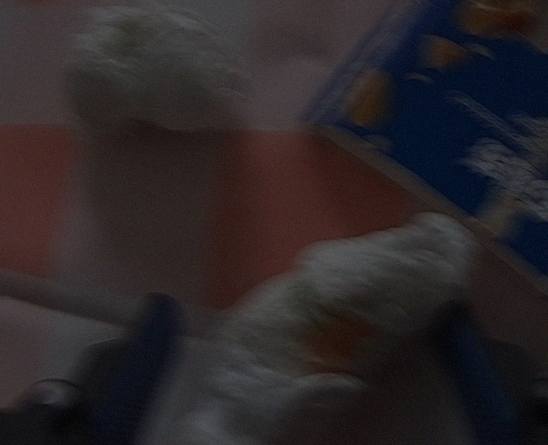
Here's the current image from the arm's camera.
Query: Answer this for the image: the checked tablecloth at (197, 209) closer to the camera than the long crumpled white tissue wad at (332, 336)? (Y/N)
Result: N
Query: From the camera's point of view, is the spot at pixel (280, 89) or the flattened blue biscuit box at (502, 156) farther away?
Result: the spot at pixel (280, 89)
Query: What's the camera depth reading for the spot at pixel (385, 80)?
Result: approx. 11.5 cm
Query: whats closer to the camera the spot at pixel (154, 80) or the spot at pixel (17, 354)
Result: the spot at pixel (154, 80)
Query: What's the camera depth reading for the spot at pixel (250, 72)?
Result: approx. 14.3 cm
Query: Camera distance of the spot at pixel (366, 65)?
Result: approx. 12.5 cm
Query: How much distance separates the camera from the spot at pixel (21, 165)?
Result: approx. 15.6 cm
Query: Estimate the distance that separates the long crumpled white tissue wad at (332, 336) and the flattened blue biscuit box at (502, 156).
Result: approx. 6.2 cm
